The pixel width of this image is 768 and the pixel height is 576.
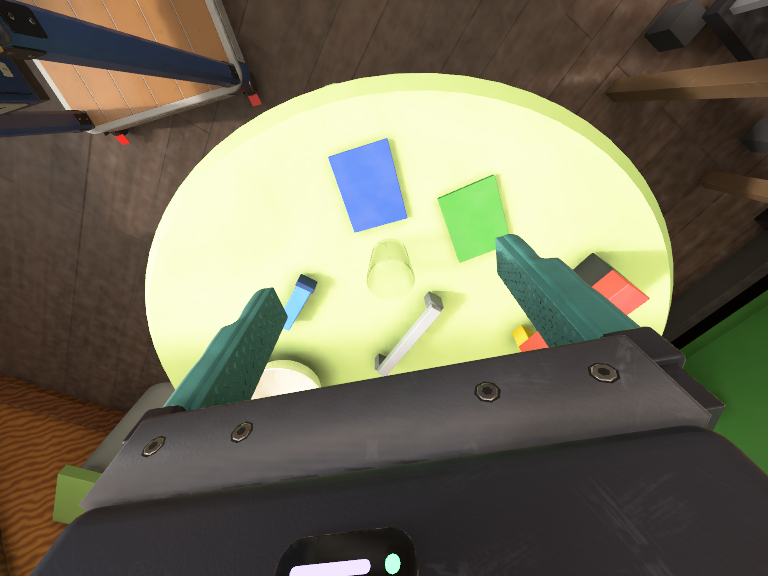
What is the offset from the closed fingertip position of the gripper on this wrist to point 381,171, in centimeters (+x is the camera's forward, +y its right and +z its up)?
(27.6, -0.4, 16.1)

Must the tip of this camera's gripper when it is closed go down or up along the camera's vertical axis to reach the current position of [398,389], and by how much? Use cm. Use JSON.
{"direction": "down", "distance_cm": 2.5}

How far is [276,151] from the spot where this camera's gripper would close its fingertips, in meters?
0.361

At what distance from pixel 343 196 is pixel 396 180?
8.1cm

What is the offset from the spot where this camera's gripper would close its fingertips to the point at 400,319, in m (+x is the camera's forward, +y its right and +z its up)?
(0.419, 0.031, -0.064)

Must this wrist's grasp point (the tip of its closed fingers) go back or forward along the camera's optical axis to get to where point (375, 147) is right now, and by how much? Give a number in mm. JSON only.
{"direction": "forward", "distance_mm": 260}

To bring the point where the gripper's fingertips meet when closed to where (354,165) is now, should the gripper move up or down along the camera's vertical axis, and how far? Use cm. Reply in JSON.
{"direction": "up", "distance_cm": 16.8}

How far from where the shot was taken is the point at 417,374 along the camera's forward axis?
2.54 inches

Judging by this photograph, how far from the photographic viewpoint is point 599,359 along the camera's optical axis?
0.187 feet

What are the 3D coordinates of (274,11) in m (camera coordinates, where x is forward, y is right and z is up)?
(0.920, -0.333, 0.842)

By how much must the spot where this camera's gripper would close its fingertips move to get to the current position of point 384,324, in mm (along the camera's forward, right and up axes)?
(424, 1, -74)

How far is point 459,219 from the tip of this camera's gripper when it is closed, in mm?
348

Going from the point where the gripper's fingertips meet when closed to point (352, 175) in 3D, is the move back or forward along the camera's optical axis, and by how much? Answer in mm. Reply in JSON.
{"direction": "forward", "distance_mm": 279}

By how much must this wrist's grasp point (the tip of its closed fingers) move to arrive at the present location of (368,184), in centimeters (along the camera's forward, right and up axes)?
(28.5, -2.2, 14.6)

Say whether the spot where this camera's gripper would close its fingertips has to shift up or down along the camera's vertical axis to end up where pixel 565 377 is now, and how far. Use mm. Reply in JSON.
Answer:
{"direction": "down", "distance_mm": 21}

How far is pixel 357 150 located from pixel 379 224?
0.358 ft

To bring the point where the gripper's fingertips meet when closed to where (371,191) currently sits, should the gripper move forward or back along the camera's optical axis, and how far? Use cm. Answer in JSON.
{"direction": "forward", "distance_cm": 29.0}

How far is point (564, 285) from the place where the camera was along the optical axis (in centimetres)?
9.8

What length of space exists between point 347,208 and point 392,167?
0.089 meters

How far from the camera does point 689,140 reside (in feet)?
3.623
